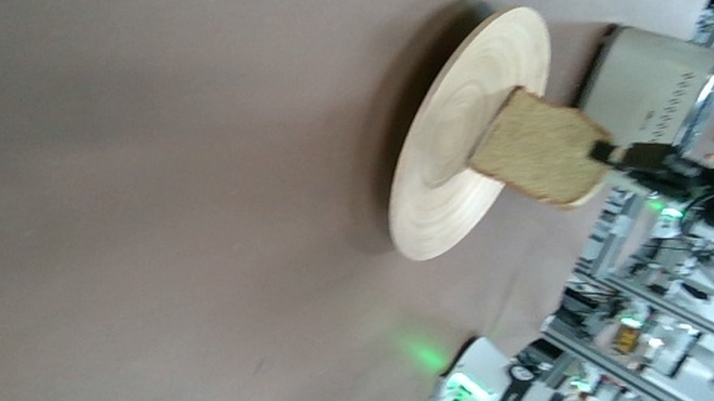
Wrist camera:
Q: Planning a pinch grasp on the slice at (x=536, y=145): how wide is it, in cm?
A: 14.0 cm
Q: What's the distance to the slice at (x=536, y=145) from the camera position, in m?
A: 0.665 m
